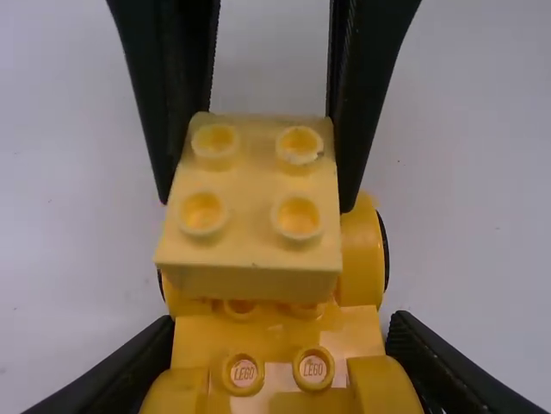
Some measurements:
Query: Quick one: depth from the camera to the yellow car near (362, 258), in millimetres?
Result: About 83 millimetres.
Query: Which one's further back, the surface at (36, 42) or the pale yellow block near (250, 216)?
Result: The surface at (36, 42).
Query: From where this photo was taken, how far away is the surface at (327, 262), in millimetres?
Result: About 59 millimetres.
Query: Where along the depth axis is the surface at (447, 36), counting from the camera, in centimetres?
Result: About 18.6 centimetres.
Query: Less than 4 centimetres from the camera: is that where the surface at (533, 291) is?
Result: No.
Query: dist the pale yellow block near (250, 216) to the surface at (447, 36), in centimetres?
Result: About 18.5 centimetres.
